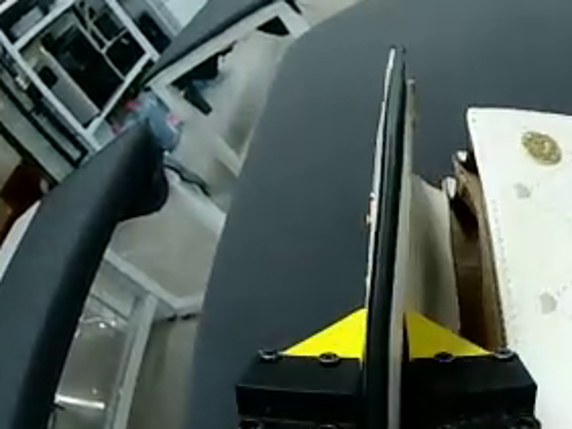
Prompt: I need the actual distance from point (84, 369) to point (461, 88), not the on-screen one. Use meters.
Response: Approximately 2.171 m

Prompt: In the actual world, point (55, 78) is how far from point (463, 13)? Use meters.
Response: Approximately 3.044 m

Prompt: Is it point (463, 13) or point (55, 78) that's farther from the camera?
Response: Point (55, 78)

Prompt: Along the viewing direction, how far away is point (540, 157)? Use meters.
Response: Approximately 0.152 m

Prompt: What's nearer the camera in this picture, point (461, 88) or point (84, 369)?
Response: Point (461, 88)

Prompt: Please report the distance between the lens and point (261, 257). Use meters.
Response: Approximately 0.409 m

Prompt: How far away from the viewer does point (520, 27) sit? Use meters.
Response: Approximately 0.371 m

Prompt: If you measured straight from point (261, 257) to point (520, 27) with a ruler, what would you get? Use meters.
Response: Approximately 0.355 m

